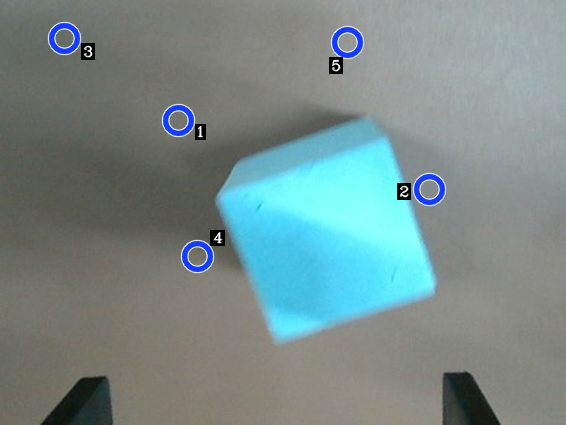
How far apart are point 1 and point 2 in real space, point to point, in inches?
4.5 in
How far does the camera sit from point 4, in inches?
10.2 in
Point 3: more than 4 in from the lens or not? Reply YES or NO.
YES
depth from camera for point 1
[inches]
9.5 in
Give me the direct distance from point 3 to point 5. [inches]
4.6 in
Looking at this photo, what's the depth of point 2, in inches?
9.7 in
